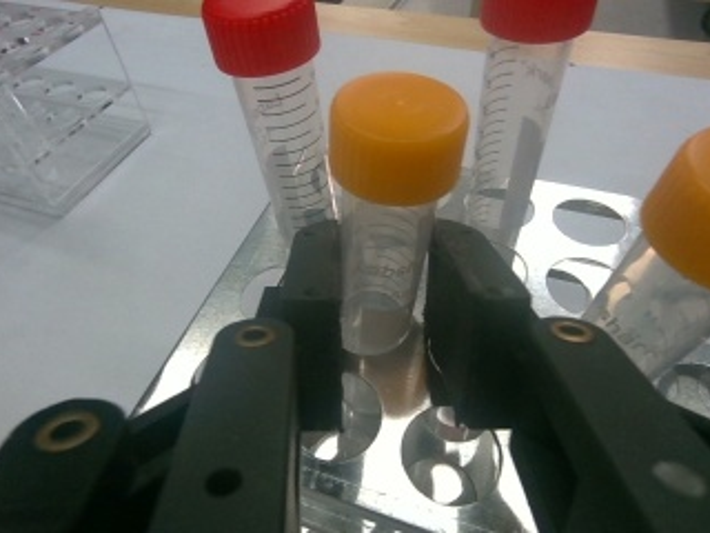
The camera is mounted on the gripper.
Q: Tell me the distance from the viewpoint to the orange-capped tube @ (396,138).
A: I'd say 7.1 centimeters.
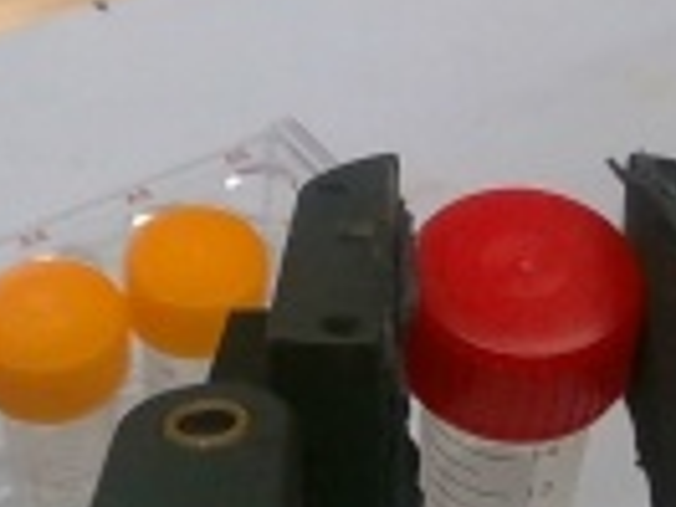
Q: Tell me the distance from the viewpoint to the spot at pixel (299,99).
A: I'd say 38.0 centimeters.
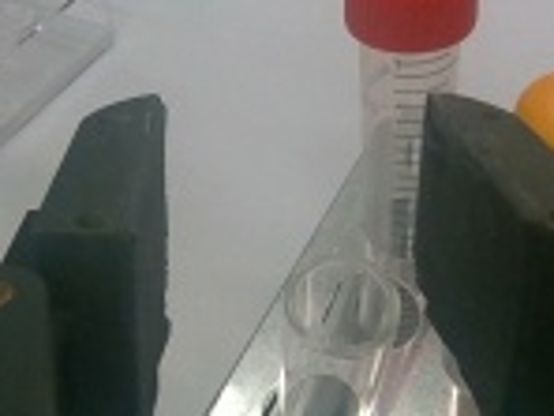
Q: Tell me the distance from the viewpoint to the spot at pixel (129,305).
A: I'd say 7.7 centimeters.
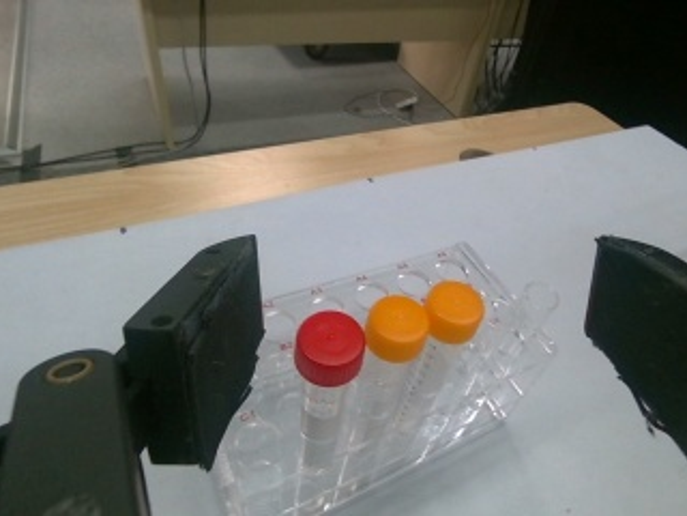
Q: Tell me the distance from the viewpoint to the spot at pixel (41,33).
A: I'd say 216.8 centimeters.
